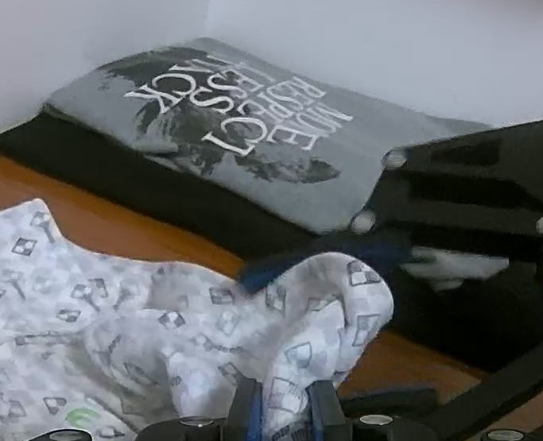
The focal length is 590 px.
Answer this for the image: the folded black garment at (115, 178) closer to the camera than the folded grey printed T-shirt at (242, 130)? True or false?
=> true
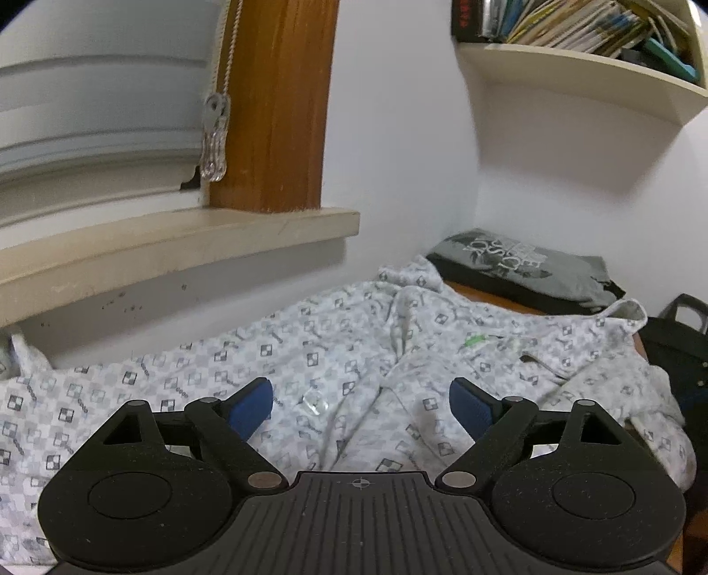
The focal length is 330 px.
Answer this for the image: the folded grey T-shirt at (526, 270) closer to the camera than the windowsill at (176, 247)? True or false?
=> false
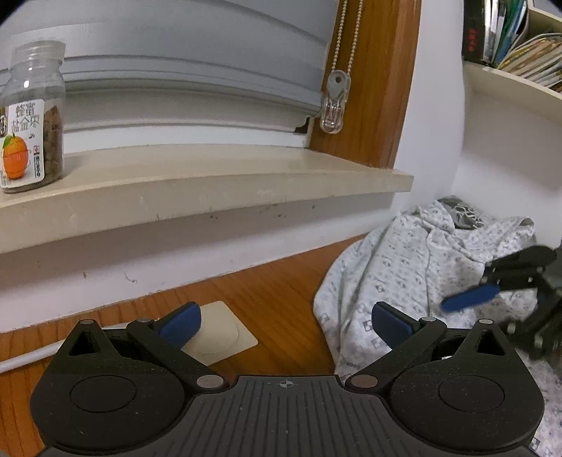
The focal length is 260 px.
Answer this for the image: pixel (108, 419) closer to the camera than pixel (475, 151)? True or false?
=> true
